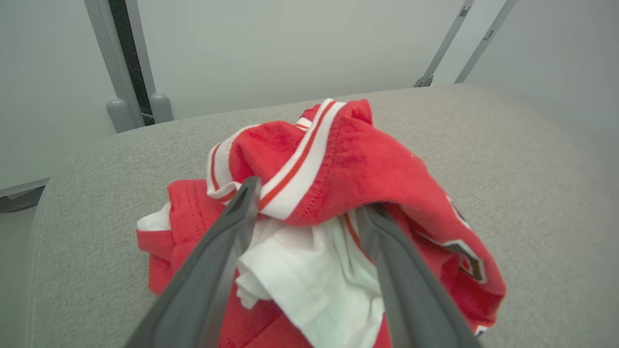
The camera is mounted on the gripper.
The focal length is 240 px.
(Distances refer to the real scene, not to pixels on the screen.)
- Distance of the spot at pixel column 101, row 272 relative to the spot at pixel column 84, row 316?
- Straight line: 3.1cm.
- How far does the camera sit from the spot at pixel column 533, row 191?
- Roughly 32.7cm from the viewpoint.
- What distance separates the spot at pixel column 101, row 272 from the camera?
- It's 17.1cm away.
